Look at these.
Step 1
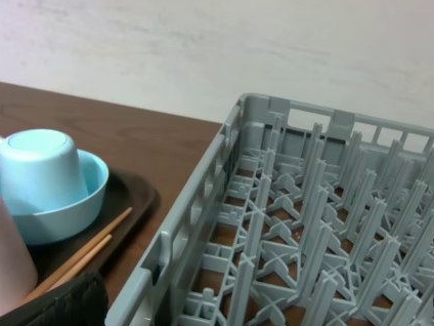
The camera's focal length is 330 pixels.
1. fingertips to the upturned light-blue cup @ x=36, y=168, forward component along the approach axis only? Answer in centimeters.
That'd be 17.3 centimetres.
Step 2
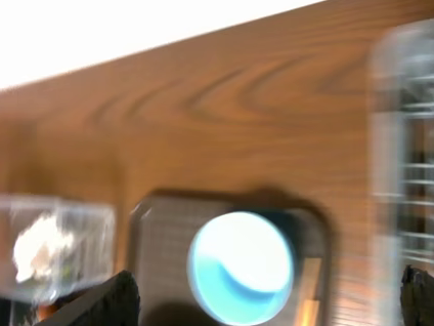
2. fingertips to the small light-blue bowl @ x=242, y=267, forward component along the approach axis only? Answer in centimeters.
It's 25.3 centimetres.
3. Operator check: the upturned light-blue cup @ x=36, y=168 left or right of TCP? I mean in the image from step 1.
Going by the photo, left.
